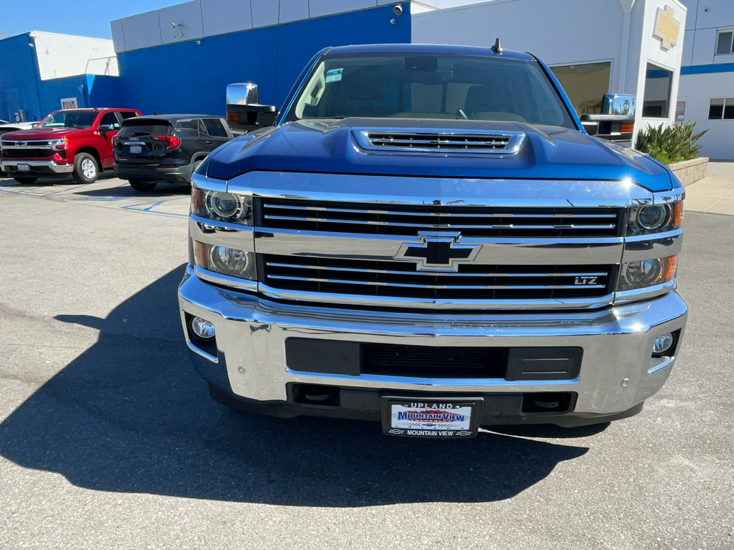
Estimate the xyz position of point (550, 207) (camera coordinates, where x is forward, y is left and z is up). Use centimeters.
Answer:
(204, -66, 24)

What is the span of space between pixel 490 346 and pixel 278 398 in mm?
836

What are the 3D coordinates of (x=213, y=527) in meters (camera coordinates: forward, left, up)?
(2.24, 0.58, -0.96)

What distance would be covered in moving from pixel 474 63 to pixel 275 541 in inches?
117

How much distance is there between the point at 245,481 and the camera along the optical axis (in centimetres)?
252

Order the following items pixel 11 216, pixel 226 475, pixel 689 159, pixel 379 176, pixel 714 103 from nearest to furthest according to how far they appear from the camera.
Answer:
pixel 379 176, pixel 226 475, pixel 11 216, pixel 689 159, pixel 714 103

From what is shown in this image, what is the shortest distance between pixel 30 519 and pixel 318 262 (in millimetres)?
1469

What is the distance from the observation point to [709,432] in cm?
283

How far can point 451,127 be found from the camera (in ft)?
8.60

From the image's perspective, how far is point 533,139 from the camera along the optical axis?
237cm

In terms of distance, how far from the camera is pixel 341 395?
2.20 meters

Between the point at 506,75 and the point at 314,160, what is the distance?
2013mm

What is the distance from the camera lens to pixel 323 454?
8.88ft

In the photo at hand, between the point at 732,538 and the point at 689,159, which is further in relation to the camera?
the point at 689,159

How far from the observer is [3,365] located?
12.3ft

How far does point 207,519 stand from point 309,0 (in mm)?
19496

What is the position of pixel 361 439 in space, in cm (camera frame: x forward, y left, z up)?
(284, 2, -80)

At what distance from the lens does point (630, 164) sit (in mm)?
2201

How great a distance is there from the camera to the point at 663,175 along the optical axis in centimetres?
223

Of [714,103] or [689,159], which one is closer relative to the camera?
[689,159]

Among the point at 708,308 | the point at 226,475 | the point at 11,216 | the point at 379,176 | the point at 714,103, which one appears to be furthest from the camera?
the point at 714,103

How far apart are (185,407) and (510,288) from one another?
1.92 meters

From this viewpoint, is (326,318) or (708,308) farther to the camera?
(708,308)
